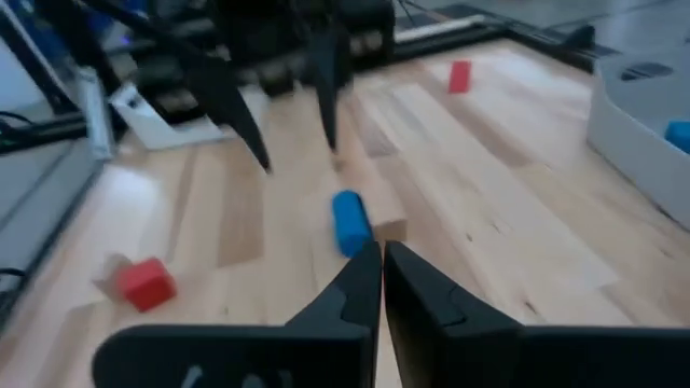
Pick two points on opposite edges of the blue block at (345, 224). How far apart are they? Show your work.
Actual span: about 3.0 cm
Edges: (334, 228), (367, 217)
Span in the image = sqrt((367 - 334)^2 + (228 - 217)^2) = 35 px
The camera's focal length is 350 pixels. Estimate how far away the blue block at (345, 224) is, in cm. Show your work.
Depth = focal length * actual span / span in the image = 350 * 3.0 / 35 = 30.0 cm
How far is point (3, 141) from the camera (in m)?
0.608
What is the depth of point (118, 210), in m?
0.419
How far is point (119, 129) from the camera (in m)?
0.588
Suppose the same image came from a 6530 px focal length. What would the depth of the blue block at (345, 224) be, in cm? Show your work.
Depth = focal length * actual span / span in the image = 6530 * 3.0 / 35 = 559.7 cm
